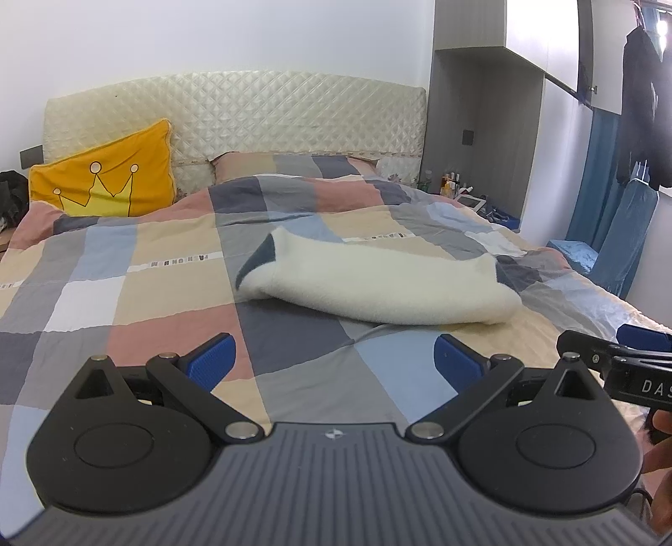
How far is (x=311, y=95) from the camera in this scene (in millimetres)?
1191

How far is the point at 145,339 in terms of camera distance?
1.444 ft

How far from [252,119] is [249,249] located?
691 millimetres

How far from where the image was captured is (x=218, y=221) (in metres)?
0.87

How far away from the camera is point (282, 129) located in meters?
1.21

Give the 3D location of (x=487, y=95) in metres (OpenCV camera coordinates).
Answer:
(0.842, -0.950, 1.427)

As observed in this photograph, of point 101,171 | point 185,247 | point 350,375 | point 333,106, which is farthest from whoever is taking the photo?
point 333,106

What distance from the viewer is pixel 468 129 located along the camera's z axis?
156.5cm

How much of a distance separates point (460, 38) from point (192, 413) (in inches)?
64.11

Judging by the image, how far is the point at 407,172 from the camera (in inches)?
59.21

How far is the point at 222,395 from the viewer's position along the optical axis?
36.6 centimetres

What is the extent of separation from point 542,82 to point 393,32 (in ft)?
2.56

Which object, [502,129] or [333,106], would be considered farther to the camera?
[502,129]

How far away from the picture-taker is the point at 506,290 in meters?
0.49

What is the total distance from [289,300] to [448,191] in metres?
1.24

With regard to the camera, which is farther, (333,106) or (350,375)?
(333,106)

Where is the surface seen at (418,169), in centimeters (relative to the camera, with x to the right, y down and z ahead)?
(42.0, -49.5, 153.2)

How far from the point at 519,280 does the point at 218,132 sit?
3.809 ft

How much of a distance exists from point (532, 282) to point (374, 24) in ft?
4.46

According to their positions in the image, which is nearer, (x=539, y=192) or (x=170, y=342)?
(x=170, y=342)

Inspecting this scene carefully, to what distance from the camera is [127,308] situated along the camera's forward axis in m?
0.50

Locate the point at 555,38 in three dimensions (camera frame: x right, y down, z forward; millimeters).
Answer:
(1091, -1138, 960)

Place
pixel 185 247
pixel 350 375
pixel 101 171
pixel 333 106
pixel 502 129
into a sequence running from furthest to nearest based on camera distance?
1. pixel 502 129
2. pixel 333 106
3. pixel 101 171
4. pixel 185 247
5. pixel 350 375
